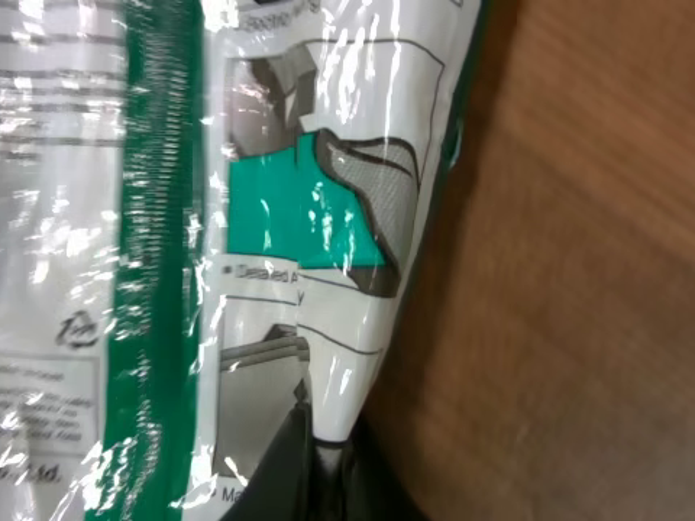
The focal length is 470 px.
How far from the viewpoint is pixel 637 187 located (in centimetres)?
9.3

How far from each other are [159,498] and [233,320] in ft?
0.15

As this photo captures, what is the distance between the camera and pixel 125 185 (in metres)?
0.10

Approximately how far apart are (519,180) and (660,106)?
2.9 centimetres

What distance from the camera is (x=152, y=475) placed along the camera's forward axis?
3.98 inches

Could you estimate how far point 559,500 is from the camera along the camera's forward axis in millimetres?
98

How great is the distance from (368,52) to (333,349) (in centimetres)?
5.3

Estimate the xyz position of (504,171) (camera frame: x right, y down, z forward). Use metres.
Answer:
(0.031, -0.018, 0.095)

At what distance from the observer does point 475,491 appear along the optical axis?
3.92 inches

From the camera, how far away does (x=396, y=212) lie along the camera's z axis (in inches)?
3.27

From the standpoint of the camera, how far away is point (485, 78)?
0.310 feet

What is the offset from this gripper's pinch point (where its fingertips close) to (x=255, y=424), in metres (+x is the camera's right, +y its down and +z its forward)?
(-0.015, -0.001, 0.001)

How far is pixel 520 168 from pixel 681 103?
0.103 feet

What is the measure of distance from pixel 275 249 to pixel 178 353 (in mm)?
33

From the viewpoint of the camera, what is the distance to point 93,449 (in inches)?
4.00

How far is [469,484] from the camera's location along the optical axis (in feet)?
0.33

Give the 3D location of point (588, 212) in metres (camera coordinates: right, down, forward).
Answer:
(0.047, -0.010, 0.094)

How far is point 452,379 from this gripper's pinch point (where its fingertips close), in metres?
0.03

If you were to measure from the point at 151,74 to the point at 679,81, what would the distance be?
10.5 cm

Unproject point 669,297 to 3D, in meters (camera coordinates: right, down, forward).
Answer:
(0.062, 0.007, 0.093)

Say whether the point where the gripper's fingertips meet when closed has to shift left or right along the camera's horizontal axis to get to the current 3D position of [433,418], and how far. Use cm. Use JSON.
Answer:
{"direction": "right", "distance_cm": 2.2}
